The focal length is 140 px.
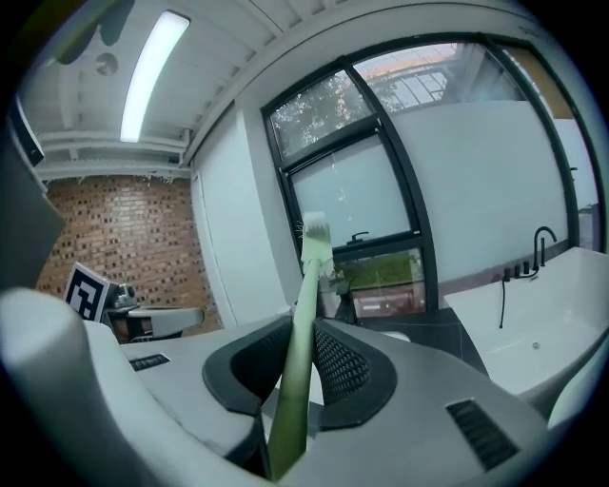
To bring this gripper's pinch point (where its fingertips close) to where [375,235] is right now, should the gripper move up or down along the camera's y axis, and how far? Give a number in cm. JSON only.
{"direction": "up", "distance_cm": 14.0}

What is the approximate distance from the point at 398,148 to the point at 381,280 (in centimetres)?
112.1

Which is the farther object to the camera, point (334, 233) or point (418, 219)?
point (334, 233)

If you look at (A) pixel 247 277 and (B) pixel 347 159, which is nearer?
(B) pixel 347 159

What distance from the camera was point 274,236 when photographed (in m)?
1.229

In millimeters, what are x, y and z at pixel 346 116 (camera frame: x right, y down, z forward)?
(425, -1254, 1092)

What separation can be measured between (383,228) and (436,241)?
0.461m

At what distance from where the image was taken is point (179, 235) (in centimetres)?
192.5

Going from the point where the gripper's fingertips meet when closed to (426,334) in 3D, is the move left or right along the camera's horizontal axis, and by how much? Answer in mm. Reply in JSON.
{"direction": "right", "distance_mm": 467}

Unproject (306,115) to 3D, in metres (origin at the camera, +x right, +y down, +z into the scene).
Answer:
(0.043, -1.438, 1.276)

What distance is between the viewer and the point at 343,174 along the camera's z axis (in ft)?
3.962

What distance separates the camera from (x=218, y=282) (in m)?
1.953

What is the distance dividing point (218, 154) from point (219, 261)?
1427 millimetres

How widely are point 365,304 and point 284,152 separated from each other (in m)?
1.837

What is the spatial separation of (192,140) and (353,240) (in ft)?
9.192

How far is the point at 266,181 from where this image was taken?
130.7 cm

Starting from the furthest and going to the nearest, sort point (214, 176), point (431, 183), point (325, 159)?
point (214, 176) → point (325, 159) → point (431, 183)

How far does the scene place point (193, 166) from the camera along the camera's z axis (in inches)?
79.83

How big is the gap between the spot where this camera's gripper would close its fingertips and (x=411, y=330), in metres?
0.617

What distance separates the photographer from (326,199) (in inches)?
51.64

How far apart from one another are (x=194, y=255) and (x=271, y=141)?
2.107 meters

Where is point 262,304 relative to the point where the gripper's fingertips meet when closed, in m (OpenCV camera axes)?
(-0.412, 0.556, 1.283)

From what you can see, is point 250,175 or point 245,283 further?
point 245,283

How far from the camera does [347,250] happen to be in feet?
3.981

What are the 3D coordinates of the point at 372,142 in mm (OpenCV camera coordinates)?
(609, -907, 1034)

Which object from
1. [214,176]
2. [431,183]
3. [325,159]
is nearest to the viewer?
[431,183]

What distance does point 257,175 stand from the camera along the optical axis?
1.213 m
